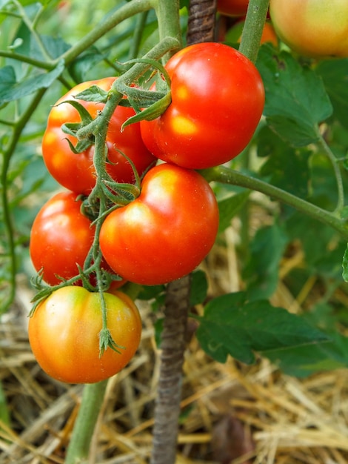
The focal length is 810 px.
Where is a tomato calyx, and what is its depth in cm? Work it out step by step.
Location: (145, 96)
Endpoints: (122, 130), (158, 62)
Apparent size = sqrt((158 - 122)^2 + (130 - 62)^2) = 77 px
Real size: about 4.2 cm
Distance from the camera = focal length * real size / apparent size = 810 * 4.2 / 77 = 44.2 cm
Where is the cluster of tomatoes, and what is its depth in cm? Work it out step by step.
Location: (141, 221)
Endpoints: (44, 369), (227, 46)
Apparent size = sqrt((227 - 44)^2 + (369 - 46)^2) = 371 px
Real size: about 21.5 cm
Distance from the camera = focal length * real size / apparent size = 810 * 21.5 / 371 = 46.9 cm
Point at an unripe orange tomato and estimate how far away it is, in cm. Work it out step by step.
Location: (80, 335)
Endpoints: (29, 341), (141, 326)
Apparent size = sqrt((141 - 29)^2 + (341 - 326)^2) = 113 px
Real size: about 6.7 cm
Distance from the camera = focal length * real size / apparent size = 810 * 6.7 / 113 = 48.0 cm
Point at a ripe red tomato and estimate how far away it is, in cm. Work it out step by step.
Location: (207, 107)
Endpoints: (176, 164), (237, 51)
Apparent size = sqrt((237 - 176)^2 + (164 - 51)^2) = 128 px
Real size: about 7.1 cm
Distance from the camera = focal length * real size / apparent size = 810 * 7.1 / 128 = 44.9 cm
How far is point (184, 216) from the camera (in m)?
0.46
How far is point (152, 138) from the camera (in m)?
0.47
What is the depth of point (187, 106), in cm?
44.2
